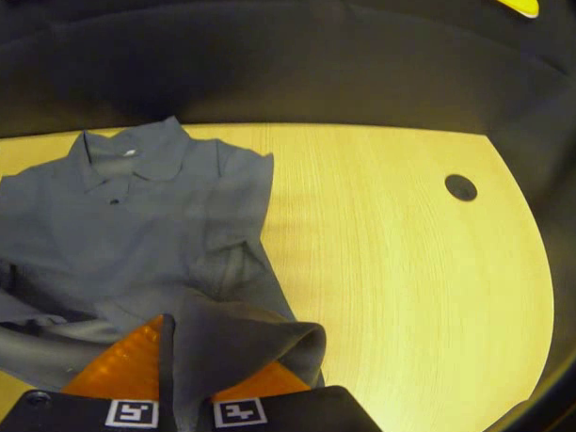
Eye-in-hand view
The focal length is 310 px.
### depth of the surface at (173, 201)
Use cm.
34.8 cm

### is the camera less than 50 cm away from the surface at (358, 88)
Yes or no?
yes

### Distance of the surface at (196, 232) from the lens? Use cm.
31.4 cm

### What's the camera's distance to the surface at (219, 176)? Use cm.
37.2 cm

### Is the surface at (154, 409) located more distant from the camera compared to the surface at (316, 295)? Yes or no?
no

